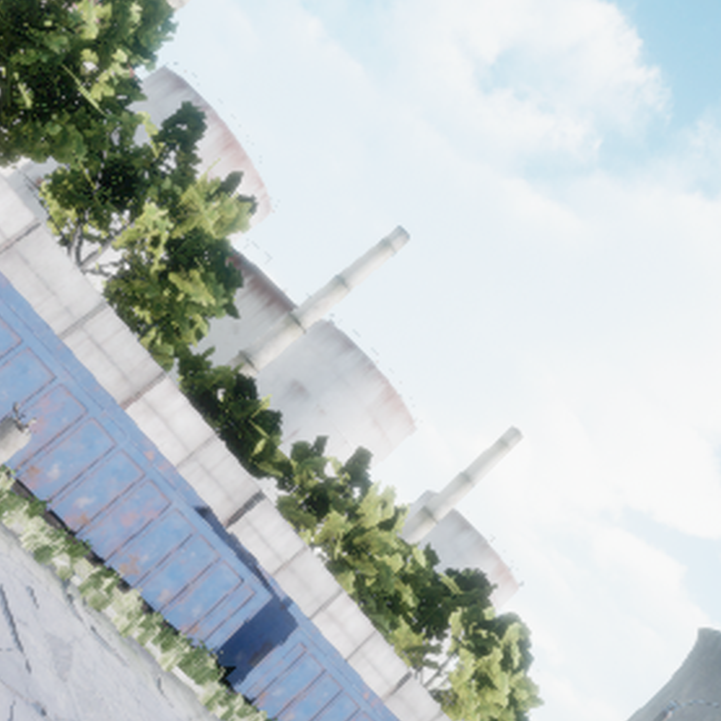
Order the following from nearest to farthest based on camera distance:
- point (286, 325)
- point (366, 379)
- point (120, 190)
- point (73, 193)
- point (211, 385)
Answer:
point (73, 193) < point (120, 190) < point (211, 385) < point (286, 325) < point (366, 379)

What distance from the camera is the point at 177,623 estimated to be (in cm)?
1917

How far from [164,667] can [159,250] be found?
482 inches

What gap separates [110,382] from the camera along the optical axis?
2361cm

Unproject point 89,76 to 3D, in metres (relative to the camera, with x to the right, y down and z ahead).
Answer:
(-7.94, -8.29, 23.06)

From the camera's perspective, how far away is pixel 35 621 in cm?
1207

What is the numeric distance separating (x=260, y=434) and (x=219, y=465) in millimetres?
4657

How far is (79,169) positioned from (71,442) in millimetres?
11786

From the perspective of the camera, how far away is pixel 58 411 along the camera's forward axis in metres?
15.9

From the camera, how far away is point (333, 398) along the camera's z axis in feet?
219

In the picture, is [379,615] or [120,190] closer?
[120,190]

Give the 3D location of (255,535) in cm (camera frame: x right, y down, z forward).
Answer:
(-363, 570, 2810)

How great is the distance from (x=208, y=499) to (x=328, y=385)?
133 ft

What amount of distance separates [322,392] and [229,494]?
39856 mm

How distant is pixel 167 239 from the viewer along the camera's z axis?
2528cm

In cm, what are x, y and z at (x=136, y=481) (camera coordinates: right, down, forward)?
(-475, 244, 1734)

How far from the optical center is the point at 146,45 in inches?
936

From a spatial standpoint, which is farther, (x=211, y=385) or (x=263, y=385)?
(x=263, y=385)

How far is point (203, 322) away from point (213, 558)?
15.1m

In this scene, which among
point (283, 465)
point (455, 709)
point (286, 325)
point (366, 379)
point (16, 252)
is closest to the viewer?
point (16, 252)

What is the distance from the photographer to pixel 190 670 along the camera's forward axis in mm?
17605

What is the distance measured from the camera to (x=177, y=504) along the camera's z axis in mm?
17998

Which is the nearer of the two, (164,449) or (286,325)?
(164,449)
